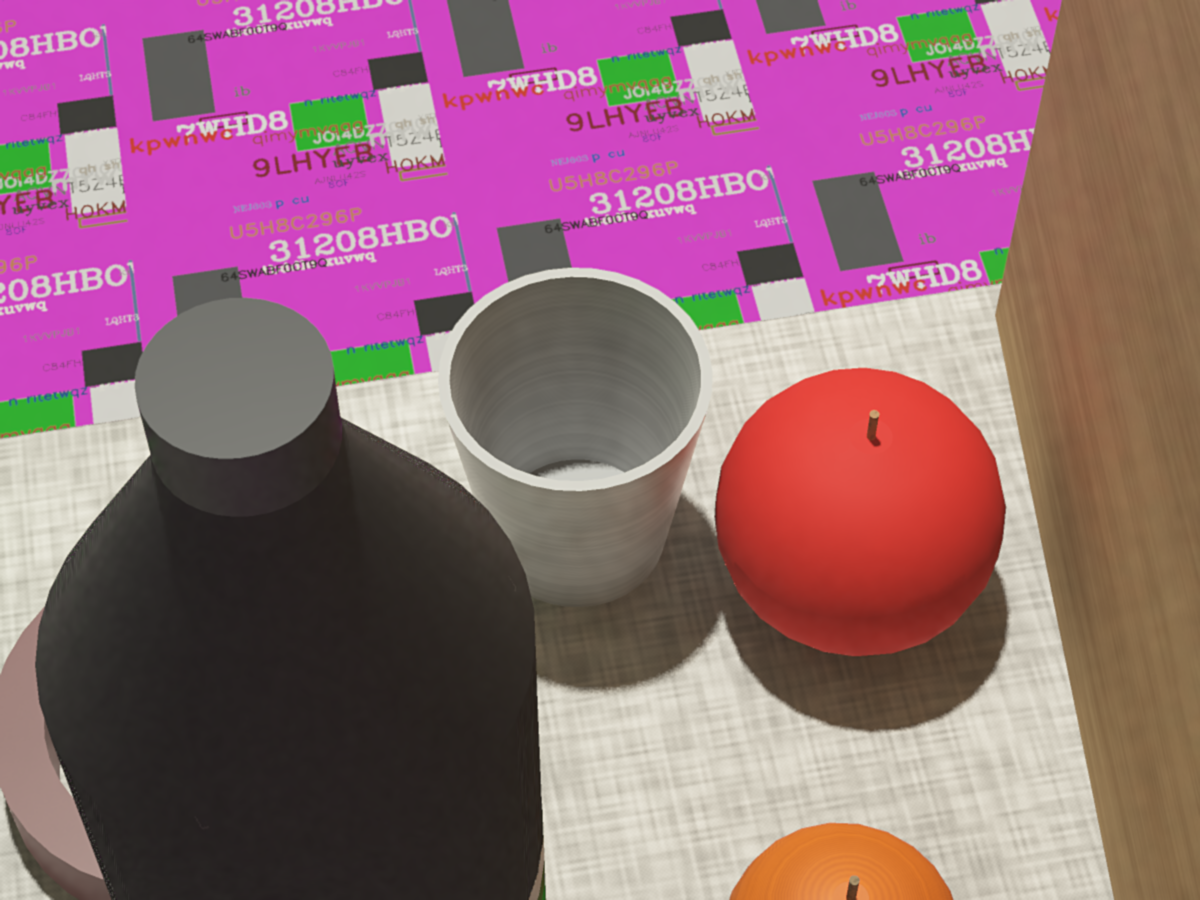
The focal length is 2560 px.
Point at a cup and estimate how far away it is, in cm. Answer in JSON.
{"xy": [577, 416], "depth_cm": 73.6}
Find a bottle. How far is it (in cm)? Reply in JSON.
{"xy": [291, 647], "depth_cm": 40.8}
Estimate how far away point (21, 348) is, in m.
1.539
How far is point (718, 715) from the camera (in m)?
0.706
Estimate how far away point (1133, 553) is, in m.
0.632
